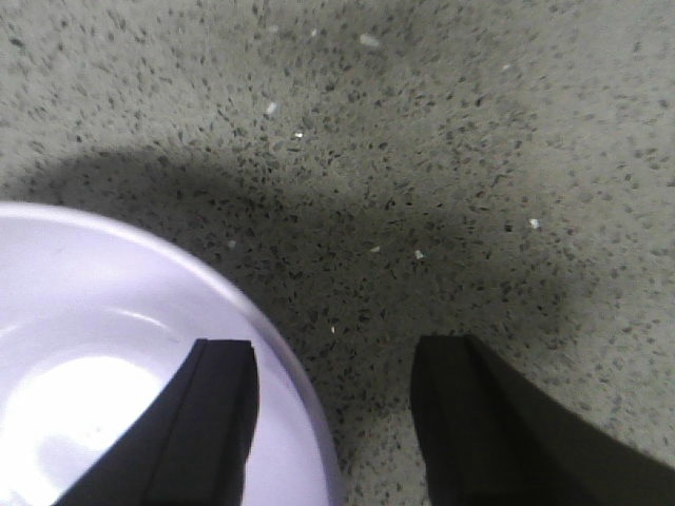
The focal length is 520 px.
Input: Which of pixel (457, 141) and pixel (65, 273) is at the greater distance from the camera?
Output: pixel (457, 141)
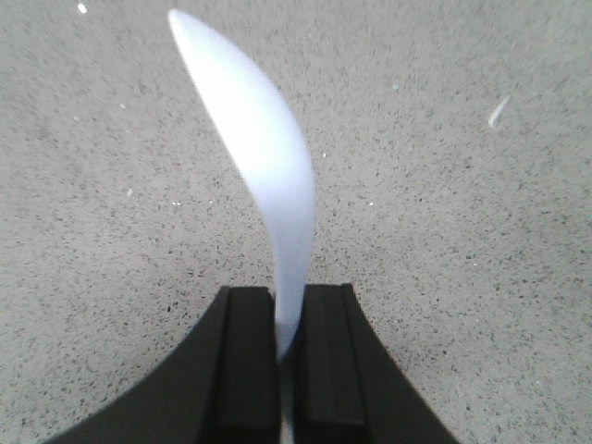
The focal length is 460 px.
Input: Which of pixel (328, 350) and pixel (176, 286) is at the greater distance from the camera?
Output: pixel (176, 286)
